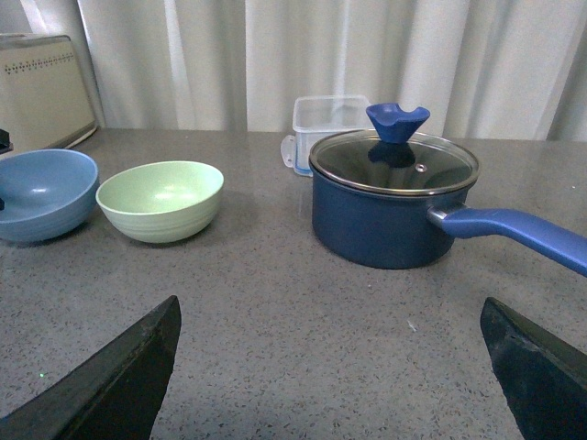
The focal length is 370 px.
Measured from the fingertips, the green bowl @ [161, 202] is forty centimetres away.
